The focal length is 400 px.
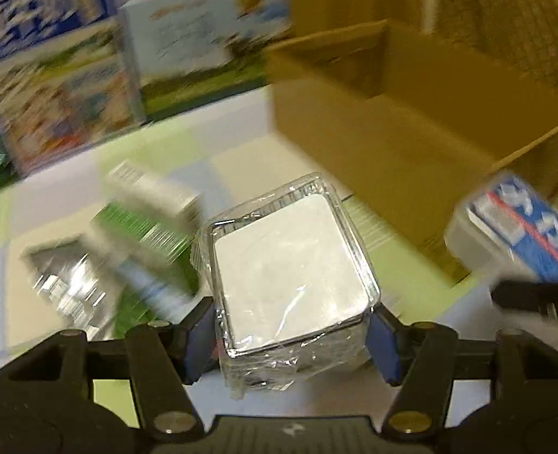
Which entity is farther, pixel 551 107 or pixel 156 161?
pixel 156 161

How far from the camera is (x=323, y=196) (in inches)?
6.35

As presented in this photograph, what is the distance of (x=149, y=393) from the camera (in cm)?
7.1

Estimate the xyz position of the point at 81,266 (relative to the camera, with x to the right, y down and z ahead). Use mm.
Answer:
(-180, 37, 337)

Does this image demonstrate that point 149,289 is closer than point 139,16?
Yes

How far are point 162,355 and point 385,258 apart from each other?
32.4 centimetres

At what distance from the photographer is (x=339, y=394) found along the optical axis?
11.24 inches

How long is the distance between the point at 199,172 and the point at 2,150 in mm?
326

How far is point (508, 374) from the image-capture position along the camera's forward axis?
0.222 ft

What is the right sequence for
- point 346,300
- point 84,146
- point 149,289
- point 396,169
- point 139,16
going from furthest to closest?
point 84,146 > point 139,16 > point 149,289 > point 396,169 > point 346,300

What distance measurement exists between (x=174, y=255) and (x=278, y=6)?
467 millimetres

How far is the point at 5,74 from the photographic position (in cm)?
43.3

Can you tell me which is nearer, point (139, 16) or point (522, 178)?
point (522, 178)

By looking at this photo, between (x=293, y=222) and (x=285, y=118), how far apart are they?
376mm

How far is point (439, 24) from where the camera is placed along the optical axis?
852 millimetres

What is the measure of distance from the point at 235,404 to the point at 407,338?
22.2 centimetres

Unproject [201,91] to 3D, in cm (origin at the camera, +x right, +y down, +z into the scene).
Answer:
(-12.6, -21.7, 61.7)

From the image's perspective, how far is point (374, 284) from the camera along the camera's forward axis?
141mm

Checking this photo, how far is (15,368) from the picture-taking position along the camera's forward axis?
0.234 ft

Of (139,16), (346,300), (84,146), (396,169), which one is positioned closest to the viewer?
(346,300)

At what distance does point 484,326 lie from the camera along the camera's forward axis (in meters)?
0.311

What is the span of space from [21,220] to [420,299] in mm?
492

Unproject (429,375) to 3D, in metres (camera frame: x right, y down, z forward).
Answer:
(0.031, 0.031, 0.076)
